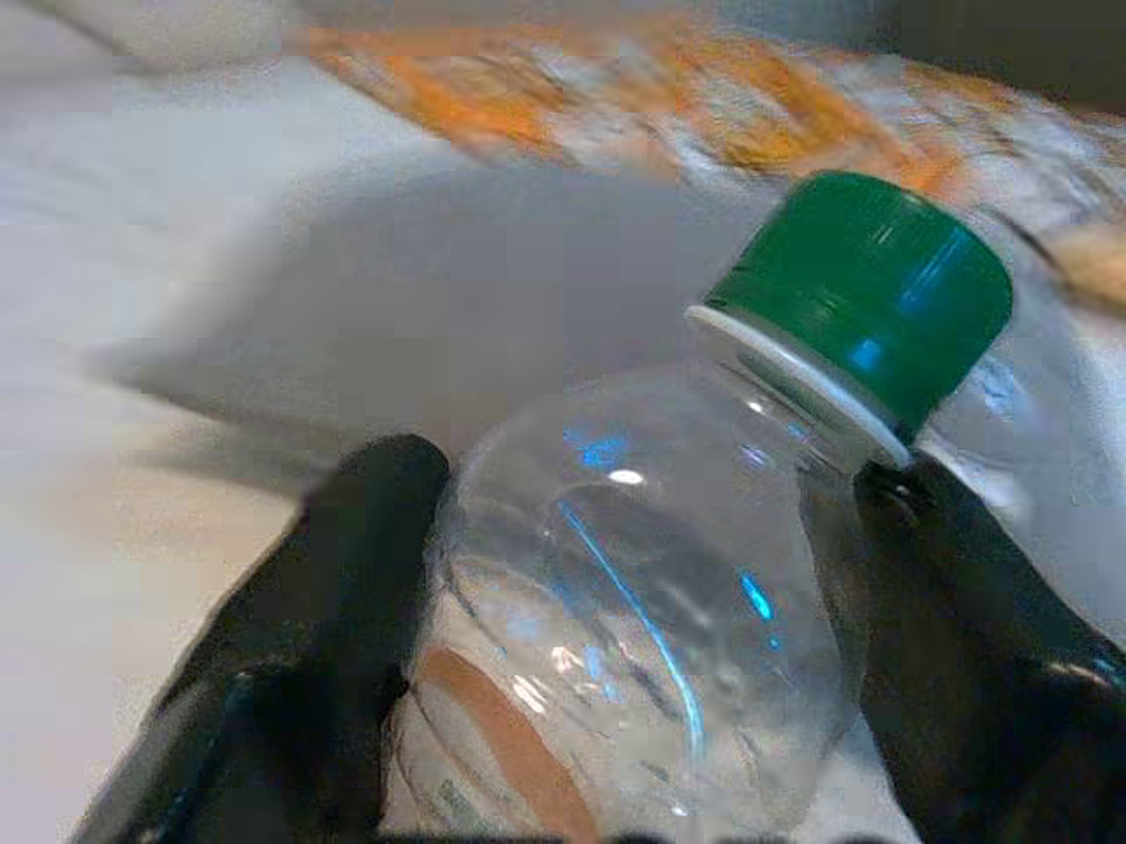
Ignore everything else; how wide is the green cap? Give it in m. Answer in JSON. Answer: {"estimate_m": 0.03}
